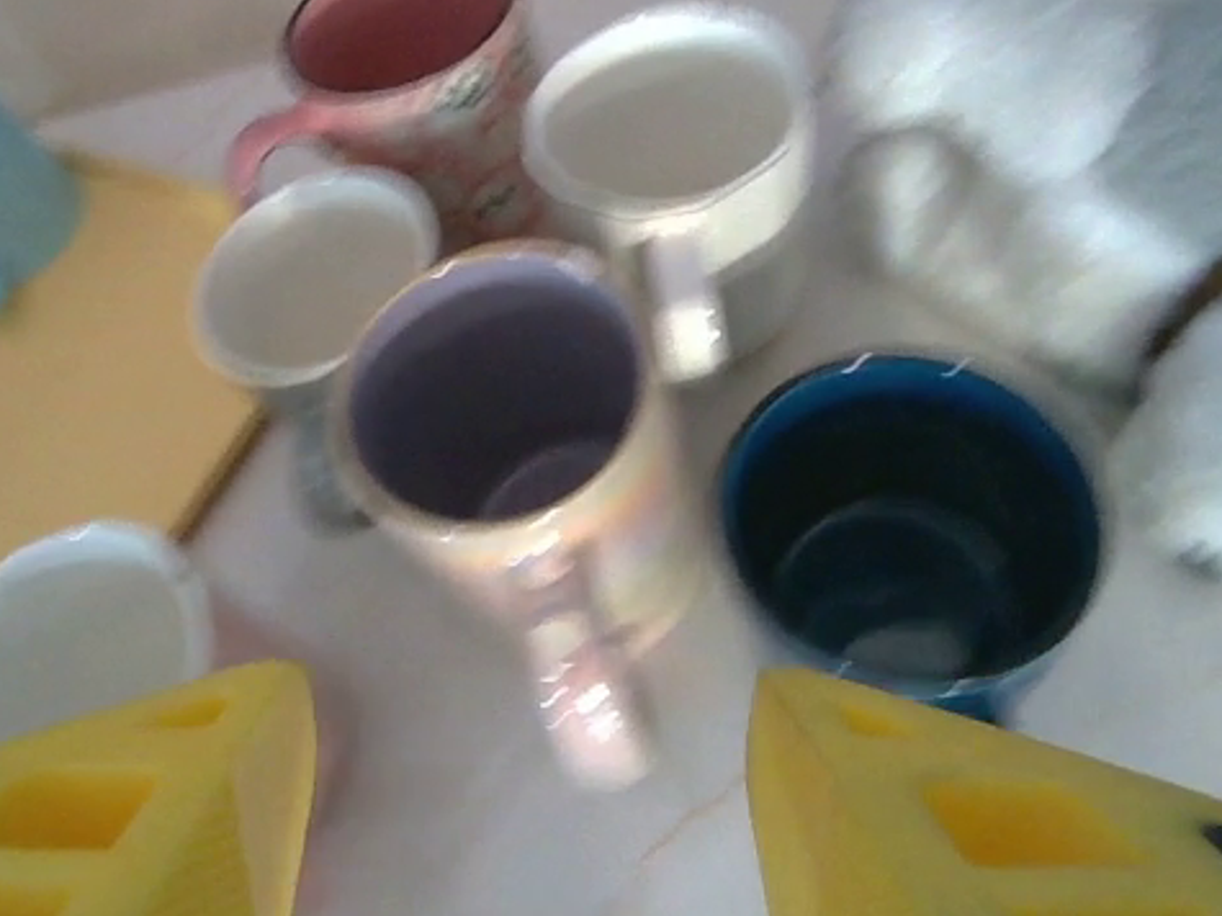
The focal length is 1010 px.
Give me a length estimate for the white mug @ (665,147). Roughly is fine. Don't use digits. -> Twelve centimetres
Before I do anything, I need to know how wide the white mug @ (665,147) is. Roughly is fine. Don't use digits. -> Seven centimetres
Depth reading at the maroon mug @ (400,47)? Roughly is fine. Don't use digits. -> Thirty-eight centimetres
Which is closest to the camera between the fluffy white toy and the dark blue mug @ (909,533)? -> The fluffy white toy
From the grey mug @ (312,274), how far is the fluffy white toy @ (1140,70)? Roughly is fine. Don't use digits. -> Twenty-five centimetres
